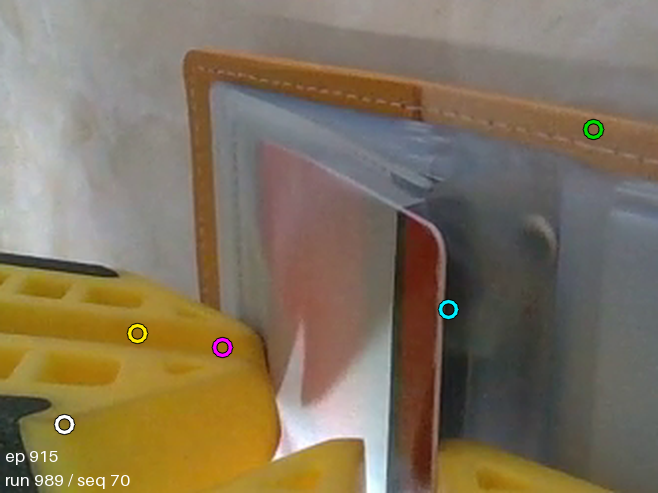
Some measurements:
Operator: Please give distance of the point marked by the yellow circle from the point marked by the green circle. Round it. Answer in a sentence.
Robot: A string stretched from the point marked by the yellow circle to the point marked by the green circle would measure 8 cm.
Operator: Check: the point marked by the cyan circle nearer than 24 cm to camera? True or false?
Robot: True.
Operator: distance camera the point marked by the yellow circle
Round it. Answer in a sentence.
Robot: From the viewpoint of this photo, the point marked by the yellow circle is 13 cm away.
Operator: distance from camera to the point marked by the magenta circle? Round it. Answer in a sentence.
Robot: In camera coordinates, the point marked by the magenta circle has a depth of 14 cm.
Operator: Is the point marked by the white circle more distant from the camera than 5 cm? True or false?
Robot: True.
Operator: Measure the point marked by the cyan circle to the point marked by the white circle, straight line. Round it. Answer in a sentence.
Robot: The distance of the point marked by the cyan circle from the point marked by the white circle is about 5 cm.
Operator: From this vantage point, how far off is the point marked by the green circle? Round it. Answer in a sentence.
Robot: The distance between the camera and the point marked by the green circle comes out to 9 cm.
